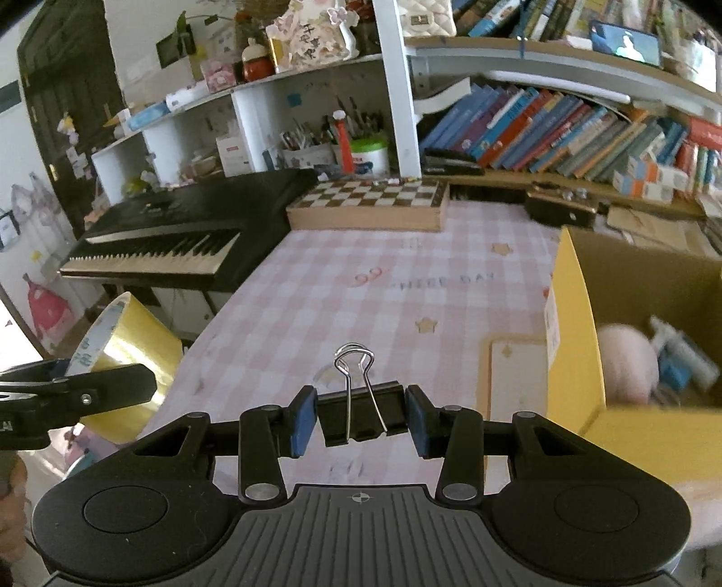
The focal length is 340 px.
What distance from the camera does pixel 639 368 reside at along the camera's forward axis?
0.651 feet

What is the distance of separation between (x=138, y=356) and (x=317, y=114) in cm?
93.1

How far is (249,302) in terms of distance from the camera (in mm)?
477

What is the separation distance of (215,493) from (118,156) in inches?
60.52

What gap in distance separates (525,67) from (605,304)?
58.2 cm

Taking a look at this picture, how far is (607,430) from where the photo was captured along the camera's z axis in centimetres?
15.5

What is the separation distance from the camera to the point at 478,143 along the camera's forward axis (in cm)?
62.3

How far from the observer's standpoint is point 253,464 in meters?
0.066

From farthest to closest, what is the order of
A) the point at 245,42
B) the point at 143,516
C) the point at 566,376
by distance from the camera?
the point at 245,42, the point at 566,376, the point at 143,516

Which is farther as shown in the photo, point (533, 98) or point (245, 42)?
point (245, 42)

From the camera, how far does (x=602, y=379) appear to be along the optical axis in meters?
0.158

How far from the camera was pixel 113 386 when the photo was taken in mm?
118

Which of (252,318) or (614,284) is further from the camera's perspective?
(252,318)

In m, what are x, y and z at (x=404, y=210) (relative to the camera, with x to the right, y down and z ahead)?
(0.068, -0.169, 0.540)

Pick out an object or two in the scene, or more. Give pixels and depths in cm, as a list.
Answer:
- binder clip [361,413]: 12.5 cm
- yellow box [582,342]: 20.5 cm

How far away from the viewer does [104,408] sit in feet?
0.368

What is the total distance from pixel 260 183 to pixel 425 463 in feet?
2.274

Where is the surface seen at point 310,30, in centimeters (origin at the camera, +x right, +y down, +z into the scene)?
(-10.0, -53.6, 46.8)
